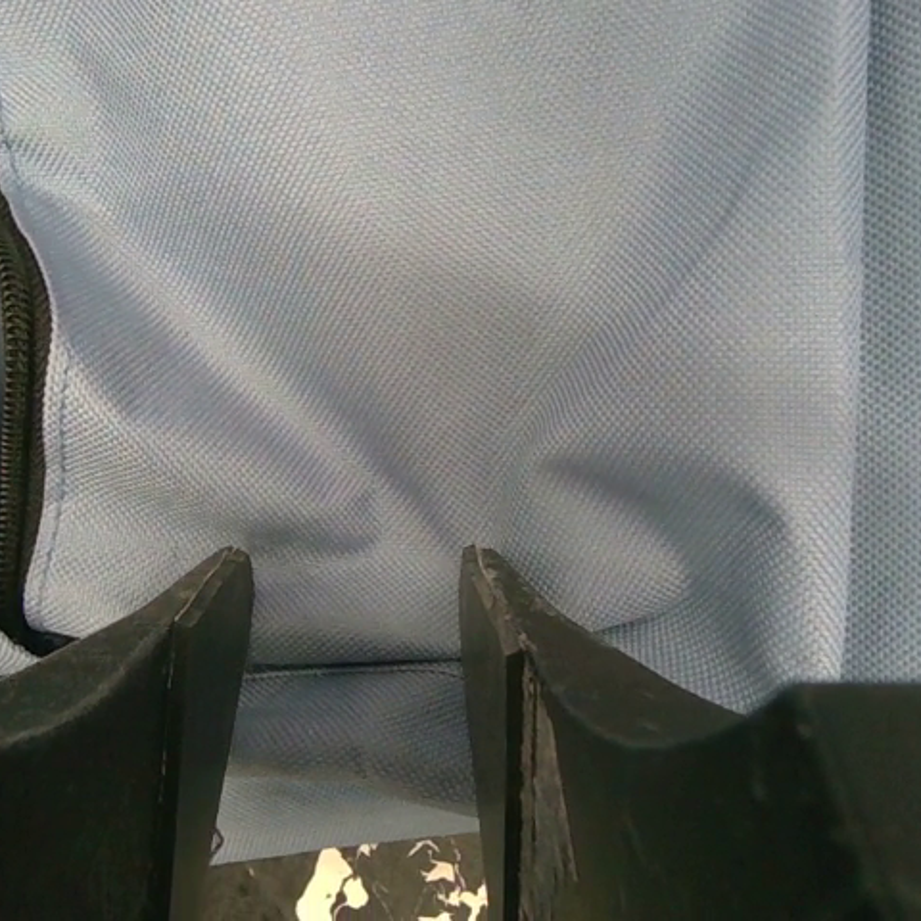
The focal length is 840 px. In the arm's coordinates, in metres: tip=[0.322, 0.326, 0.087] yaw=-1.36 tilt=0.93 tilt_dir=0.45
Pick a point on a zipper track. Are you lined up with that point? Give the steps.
Zipper track: pixel (18, 517)
Where the gripper would land if lowered straight down: (362, 564)
Offset right in the image ≈ -0.067 m
Offset up in the image ≈ 0.009 m
Image right, in the arm's axes = (cos(yaw), sin(yaw)) = (cos(-1.36), sin(-1.36)) = (0.209, -0.978)
Image up, in the arm's axes = (-sin(yaw), cos(yaw)) = (0.978, 0.209)
Move = offset right · image right + offset up · image up = -0.067 · (0.209, -0.978) + 0.009 · (0.978, 0.209) = (-0.005, 0.067) m
New position = tip + move = (0.322, 0.326) + (-0.005, 0.067) = (0.317, 0.393) m
Length of the move = √((-0.005)² + 0.067²) = 0.067 m
Lined up (within 0.02 m)? 0.067 ≥ 0.02, so no
